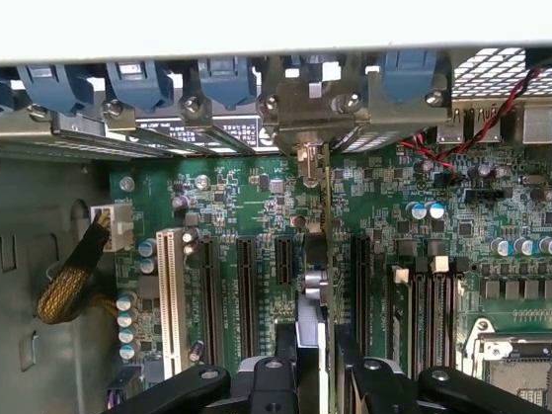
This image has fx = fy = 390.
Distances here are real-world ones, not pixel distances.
Kindly provide the distance between point (158, 10) and point (155, 367).
20.3 cm
Now find how far point (216, 379) is from point (59, 138).
8.0 cm
If you stretched a string from point (146, 109) straight to point (425, 310), how long would it be?
17.7 cm
Is point (155, 367) farther from the camera than point (216, 379)?
yes
